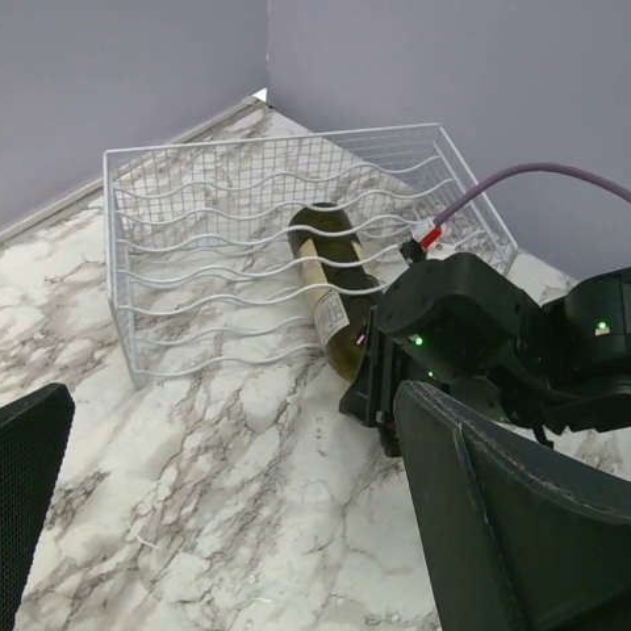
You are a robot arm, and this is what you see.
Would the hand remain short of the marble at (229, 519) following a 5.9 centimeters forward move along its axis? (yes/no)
yes
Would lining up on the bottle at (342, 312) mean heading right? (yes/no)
yes
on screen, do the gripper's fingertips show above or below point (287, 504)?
above
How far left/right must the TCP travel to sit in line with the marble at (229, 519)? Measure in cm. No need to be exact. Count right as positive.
-2
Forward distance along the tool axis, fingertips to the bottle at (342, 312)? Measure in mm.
270
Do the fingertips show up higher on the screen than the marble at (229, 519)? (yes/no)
yes
